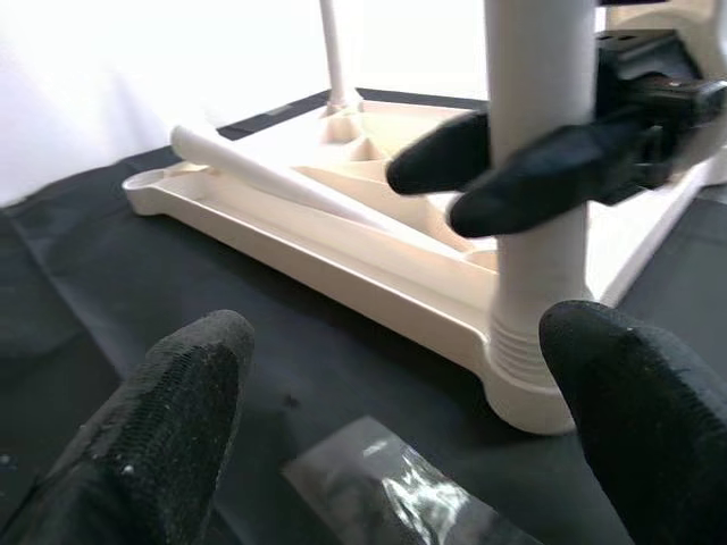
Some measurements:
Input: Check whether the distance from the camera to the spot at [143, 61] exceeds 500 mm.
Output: Yes.
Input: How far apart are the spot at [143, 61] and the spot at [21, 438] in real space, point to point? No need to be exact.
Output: ~60 cm.
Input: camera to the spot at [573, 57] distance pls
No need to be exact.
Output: ~14 cm.
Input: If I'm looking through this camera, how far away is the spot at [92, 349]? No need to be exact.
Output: ~32 cm.
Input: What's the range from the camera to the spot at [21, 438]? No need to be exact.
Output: ~26 cm.
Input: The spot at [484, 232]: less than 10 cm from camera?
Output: No.
